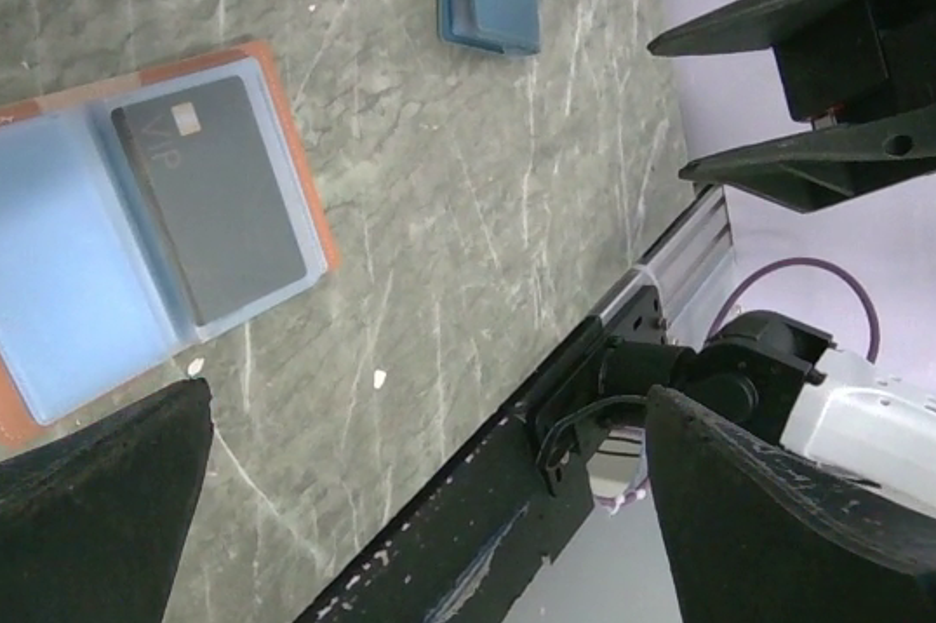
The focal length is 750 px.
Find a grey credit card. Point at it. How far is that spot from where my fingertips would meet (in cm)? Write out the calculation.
Where the fingertips would meet: pixel (424, 399), depth ≈ 14.9 cm
Grey credit card: pixel (188, 133), depth ≈ 28.1 cm
Ahead = object depth - fingertip depth = 28.1 - 14.9 = 13.2 cm
Right of the fingertips ≈ -9.4 cm
Down from the fingertips ≈ -8.4 cm
Straight-line distance = √(ahead² + right² + down²) = √(13.2² + (-9.4)² + (-8.4)²) = 18.3 cm
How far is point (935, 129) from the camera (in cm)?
27.7
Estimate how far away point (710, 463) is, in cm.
11.1
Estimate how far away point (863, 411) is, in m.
0.434
